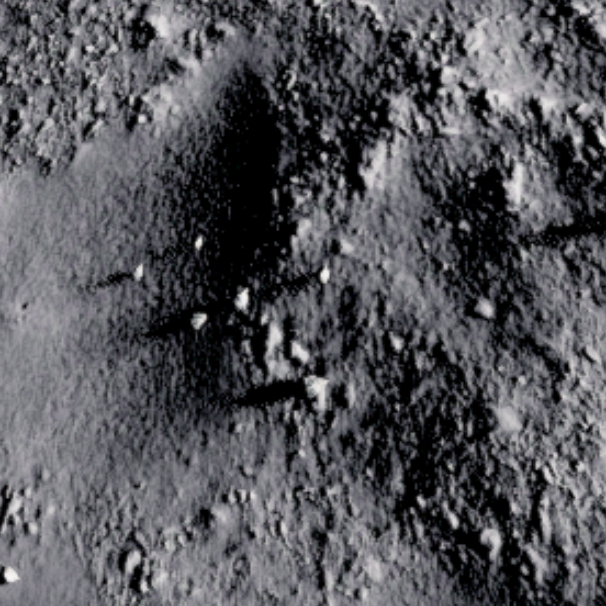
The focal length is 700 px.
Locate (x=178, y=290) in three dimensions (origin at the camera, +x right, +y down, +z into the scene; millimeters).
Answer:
(-377, -51, 2140)

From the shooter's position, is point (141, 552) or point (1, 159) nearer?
point (141, 552)

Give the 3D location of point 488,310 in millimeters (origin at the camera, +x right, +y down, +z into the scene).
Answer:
(492, 5, 1904)

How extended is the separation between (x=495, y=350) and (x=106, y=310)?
1149 millimetres

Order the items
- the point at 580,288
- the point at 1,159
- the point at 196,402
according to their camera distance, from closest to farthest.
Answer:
the point at 580,288
the point at 196,402
the point at 1,159

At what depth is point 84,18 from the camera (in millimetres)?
2727

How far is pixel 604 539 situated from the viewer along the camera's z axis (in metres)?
1.68

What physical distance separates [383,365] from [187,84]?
1256 mm

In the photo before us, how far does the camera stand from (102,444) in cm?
203

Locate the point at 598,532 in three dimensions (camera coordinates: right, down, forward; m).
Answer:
(0.66, 0.49, 1.68)

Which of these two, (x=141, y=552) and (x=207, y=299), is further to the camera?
(x=207, y=299)

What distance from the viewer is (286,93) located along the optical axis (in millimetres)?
2316

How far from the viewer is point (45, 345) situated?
219 centimetres

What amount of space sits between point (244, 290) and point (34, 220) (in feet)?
2.79

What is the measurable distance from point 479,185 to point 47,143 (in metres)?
1.56

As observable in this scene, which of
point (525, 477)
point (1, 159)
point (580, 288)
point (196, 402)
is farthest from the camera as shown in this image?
point (1, 159)

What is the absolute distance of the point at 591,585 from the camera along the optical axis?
65.1 inches

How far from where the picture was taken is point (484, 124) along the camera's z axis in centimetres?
209

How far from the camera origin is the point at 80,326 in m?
2.18

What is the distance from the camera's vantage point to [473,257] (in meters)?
1.96

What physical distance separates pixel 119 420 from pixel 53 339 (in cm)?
36

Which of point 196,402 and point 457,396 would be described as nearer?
point 457,396

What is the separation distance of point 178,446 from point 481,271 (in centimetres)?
95
